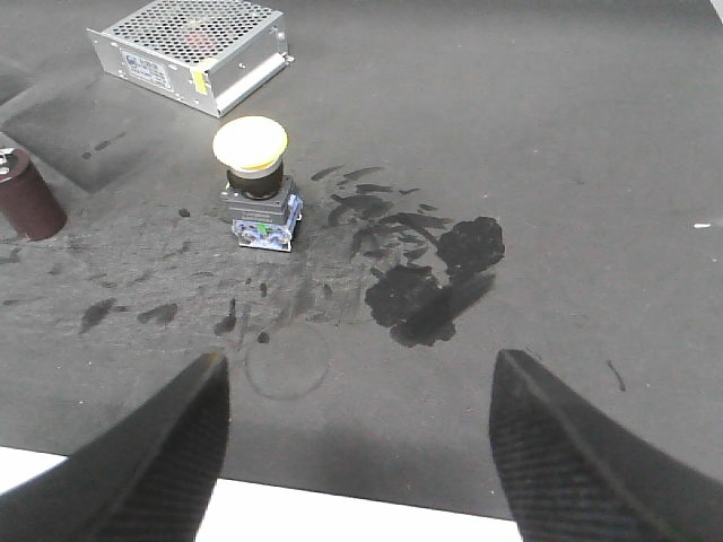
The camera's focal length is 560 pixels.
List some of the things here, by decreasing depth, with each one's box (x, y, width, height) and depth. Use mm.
1. silver metal power supply: [88, 0, 206, 117]; 415 mm
2. dark red cylinder: [0, 149, 67, 92]; 329 mm
3. bottle with yellow cap: [212, 116, 91, 136]; 315 mm

